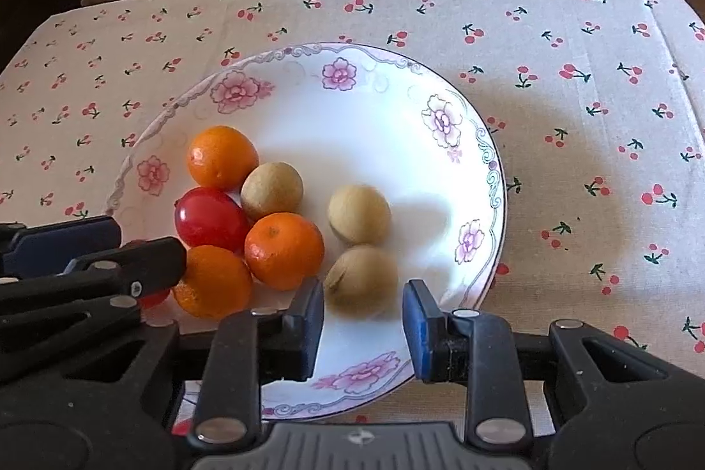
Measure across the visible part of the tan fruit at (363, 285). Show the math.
Actual span ≈ 2.5 cm
Opposite edges: (346, 252), (374, 306)
Apparent span = √((374 − 346)² + (306 − 252)²) = 61 px
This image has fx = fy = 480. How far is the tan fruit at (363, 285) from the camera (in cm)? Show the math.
Depth = focal length × actual span ÷ apparent span = 480 × 2.5 ÷ 61 = 19.7 cm
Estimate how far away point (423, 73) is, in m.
0.227
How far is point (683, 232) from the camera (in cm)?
19.0
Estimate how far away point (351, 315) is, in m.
0.188
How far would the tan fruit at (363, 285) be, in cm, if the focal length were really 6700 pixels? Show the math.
Depth = focal length × actual span ÷ apparent span = 6700 × 2.5 ÷ 61 = 274.6 cm
